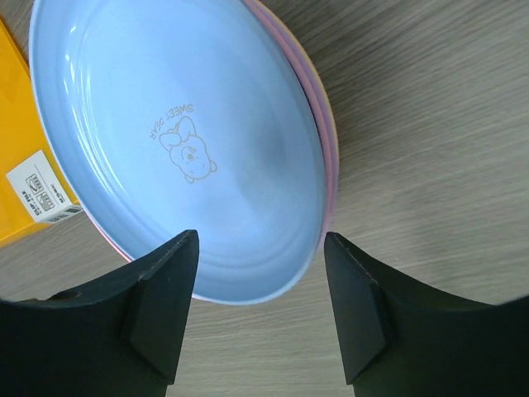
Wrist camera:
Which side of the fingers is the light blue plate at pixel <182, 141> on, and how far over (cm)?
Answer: 4.8 cm left
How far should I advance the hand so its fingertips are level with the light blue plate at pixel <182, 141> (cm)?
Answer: 6.9 cm
